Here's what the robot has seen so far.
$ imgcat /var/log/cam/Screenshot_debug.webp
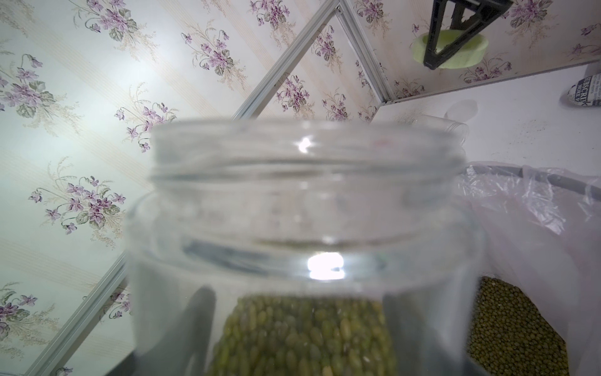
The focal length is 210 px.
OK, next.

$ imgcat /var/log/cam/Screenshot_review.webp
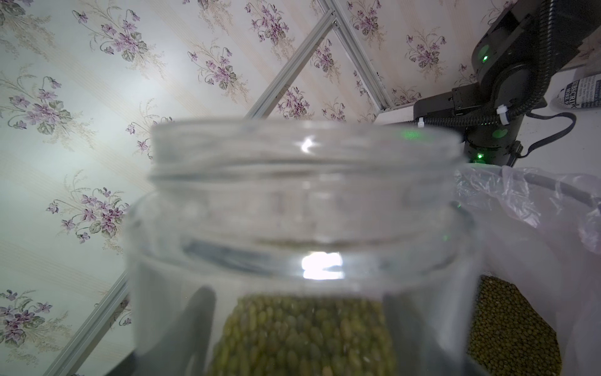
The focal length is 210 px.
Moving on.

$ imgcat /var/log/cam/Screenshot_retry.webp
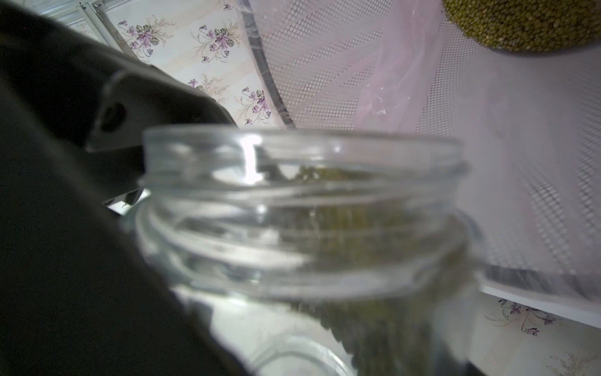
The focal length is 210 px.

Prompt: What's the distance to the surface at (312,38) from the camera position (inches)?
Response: 7.1

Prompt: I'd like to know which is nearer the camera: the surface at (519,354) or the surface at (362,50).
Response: surface at (362,50)

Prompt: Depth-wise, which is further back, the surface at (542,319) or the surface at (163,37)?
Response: surface at (163,37)

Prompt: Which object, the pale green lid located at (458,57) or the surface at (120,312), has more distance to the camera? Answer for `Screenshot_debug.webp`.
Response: surface at (120,312)

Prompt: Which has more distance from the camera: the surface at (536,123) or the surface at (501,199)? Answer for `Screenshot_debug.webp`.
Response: surface at (536,123)

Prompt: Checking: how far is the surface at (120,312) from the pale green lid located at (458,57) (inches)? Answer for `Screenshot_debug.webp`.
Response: 30.6

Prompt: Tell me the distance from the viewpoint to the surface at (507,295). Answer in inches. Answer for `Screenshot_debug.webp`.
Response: 11.7

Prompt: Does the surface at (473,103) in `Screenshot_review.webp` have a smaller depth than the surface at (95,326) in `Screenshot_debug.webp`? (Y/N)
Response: Y

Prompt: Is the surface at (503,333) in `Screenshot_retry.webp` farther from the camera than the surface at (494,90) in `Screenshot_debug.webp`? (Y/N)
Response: N

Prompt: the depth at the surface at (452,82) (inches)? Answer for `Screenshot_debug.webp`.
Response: 28.3

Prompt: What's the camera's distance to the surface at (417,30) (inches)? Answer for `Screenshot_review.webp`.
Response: 25.9

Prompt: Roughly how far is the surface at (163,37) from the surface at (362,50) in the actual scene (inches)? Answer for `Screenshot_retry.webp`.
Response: 26.9

